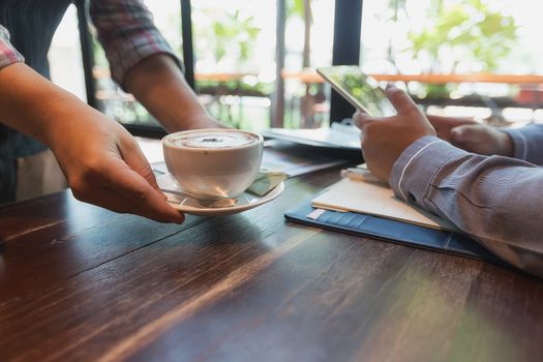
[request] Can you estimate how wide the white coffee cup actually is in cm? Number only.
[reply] 10.0
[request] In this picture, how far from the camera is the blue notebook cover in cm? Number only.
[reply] 57.8
